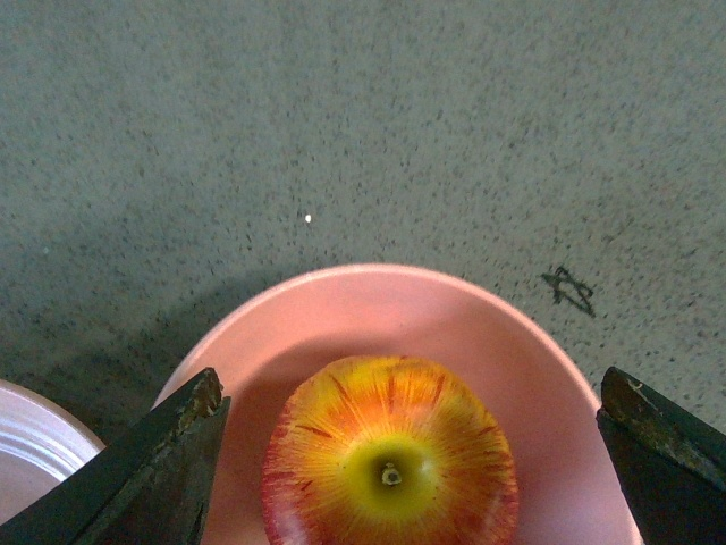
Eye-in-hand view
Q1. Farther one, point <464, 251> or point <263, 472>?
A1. point <464, 251>

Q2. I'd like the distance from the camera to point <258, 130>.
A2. 0.237 meters

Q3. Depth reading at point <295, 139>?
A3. 0.236 meters

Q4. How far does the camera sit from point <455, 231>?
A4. 0.216 meters

